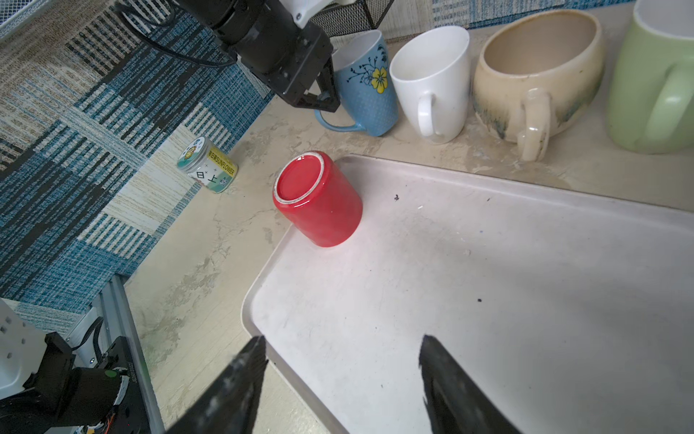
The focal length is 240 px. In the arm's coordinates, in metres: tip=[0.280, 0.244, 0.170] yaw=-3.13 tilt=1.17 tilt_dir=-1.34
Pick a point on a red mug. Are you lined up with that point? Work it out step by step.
Red mug: pixel (320, 199)
Spot straight below the gripper: (426, 387)
Offset right in the picture ≈ -0.068 m
Offset up in the picture ≈ 0.159 m
Picture right, in the arm's axes = (cos(yaw), sin(yaw)) = (cos(-3.13), sin(-3.13)) = (-1.000, -0.012)
Picture up, in the arm's axes = (-sin(yaw), cos(yaw)) = (0.012, -1.000)
Move = offset right * picture right + offset up * picture up = -0.068 * (-1.000, -0.012) + 0.159 * (0.012, -1.000) = (0.070, -0.158) m
Target = tip + move = (0.280, 0.244) + (0.070, -0.158) = (0.350, 0.086) m
Distance to move = sqrt(0.070^2 + (-0.158)^2) = 0.173 m
Lined up (within 0.02 m)? 0.173 >= 0.02, so no
